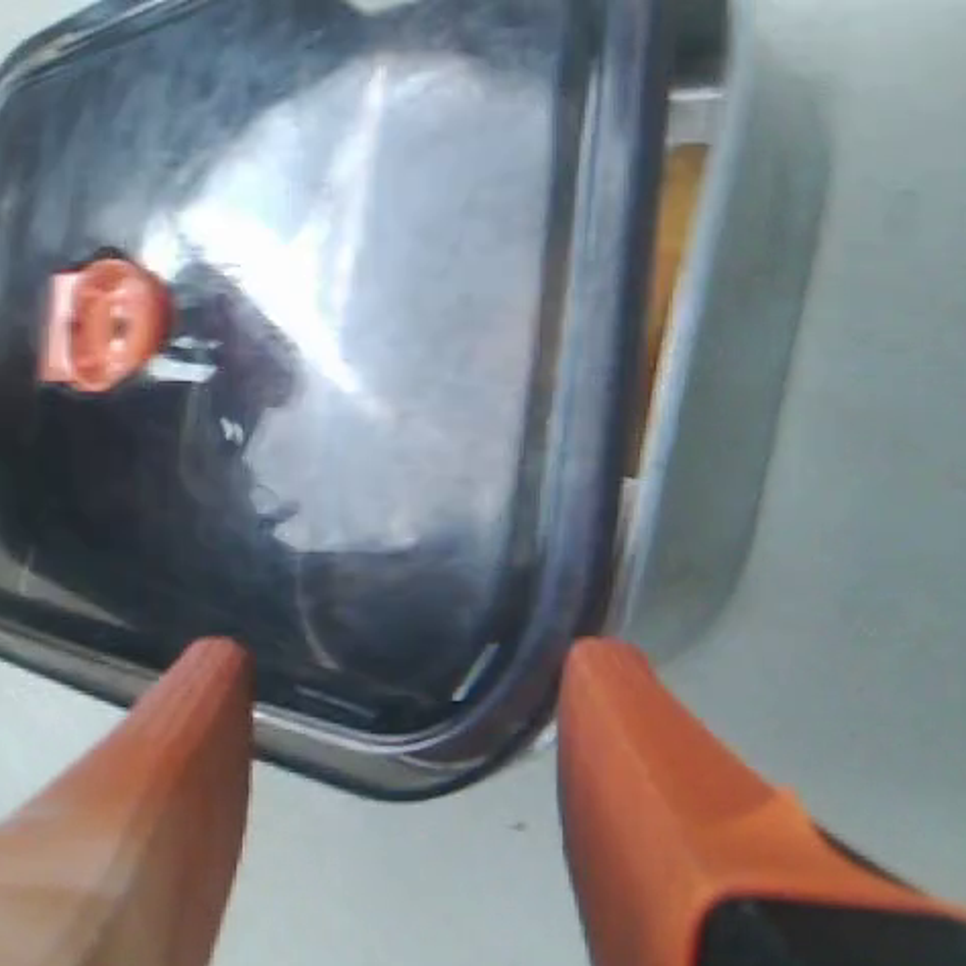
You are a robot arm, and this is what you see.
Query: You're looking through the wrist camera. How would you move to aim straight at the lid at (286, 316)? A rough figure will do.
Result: left: 2 cm, up: 3 cm
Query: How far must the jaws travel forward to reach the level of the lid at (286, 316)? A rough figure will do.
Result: 8 cm
